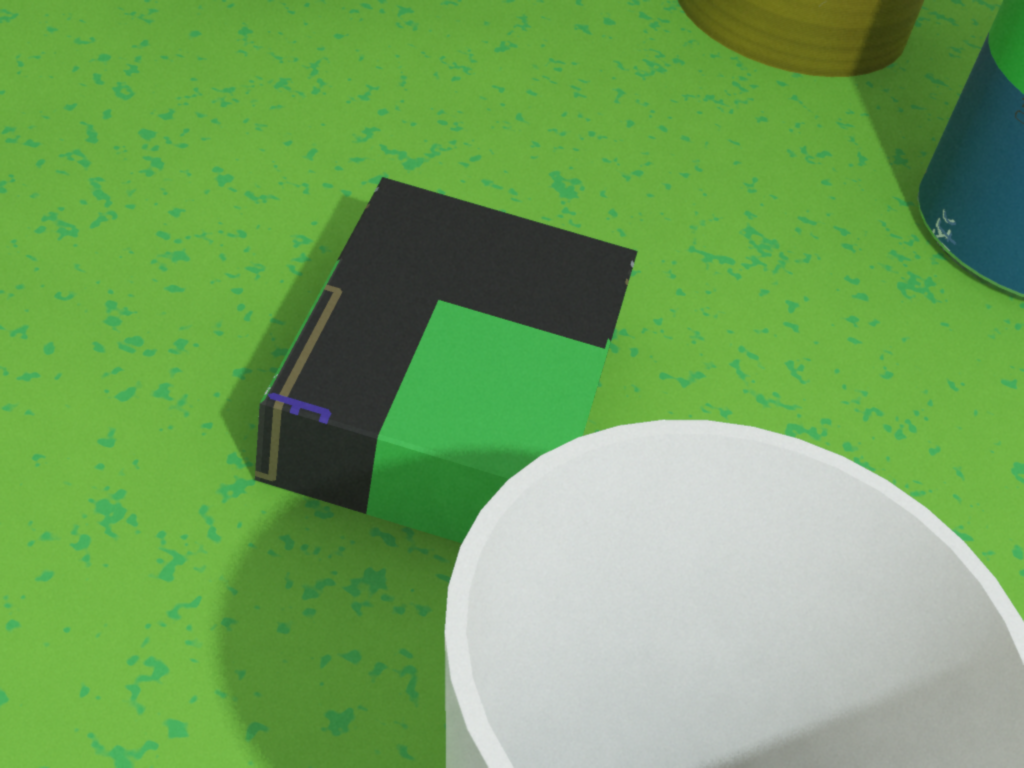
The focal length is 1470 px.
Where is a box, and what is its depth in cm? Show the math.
Pixel: (440, 360)
Edge pixels: (303, 322), (590, 409)
Apparent size = √((590 − 303)² + (409 − 322)²) = 300 px
True size ≈ 7.0 cm
Distance from the camera = focal length × true size / apparent size = 1470 × 7.0 / 300 = 34.3 cm
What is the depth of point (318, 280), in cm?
39.6
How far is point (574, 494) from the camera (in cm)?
23.9
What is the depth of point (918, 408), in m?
0.400
